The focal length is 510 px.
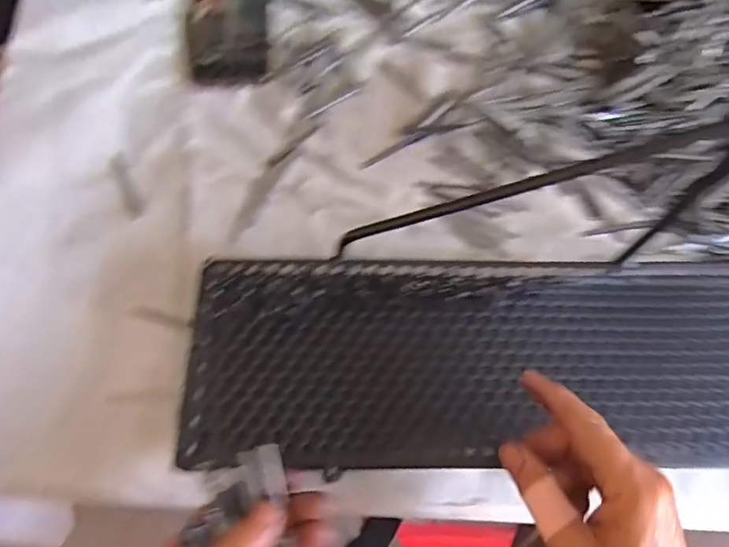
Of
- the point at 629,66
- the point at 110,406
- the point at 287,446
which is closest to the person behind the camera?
the point at 287,446

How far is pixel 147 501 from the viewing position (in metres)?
0.38

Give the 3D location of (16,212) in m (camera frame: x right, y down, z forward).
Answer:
(-0.283, -0.048, 0.464)

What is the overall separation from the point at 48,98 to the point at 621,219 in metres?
0.51

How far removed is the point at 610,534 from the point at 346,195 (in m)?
0.33

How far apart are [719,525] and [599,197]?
281mm

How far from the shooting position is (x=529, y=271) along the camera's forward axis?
356 millimetres

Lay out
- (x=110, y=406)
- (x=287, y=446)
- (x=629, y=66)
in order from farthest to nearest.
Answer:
1. (x=629, y=66)
2. (x=110, y=406)
3. (x=287, y=446)

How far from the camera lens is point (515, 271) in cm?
35.8

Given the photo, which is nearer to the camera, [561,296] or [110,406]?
[561,296]

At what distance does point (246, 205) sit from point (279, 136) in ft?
0.24

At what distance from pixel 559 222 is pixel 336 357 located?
234mm

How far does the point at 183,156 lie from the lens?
475mm

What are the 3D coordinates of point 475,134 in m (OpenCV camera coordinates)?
(0.105, -0.128, 0.472)

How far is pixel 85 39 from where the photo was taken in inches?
19.46

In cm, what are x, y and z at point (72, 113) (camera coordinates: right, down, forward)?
(-24.9, -13.7, 48.7)

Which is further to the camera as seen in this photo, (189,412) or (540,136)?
(540,136)

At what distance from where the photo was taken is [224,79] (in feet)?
1.67

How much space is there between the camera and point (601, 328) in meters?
0.34

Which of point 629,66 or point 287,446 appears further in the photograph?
point 629,66

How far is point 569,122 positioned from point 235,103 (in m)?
0.31

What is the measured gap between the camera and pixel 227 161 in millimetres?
475

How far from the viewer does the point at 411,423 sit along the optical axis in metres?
0.32
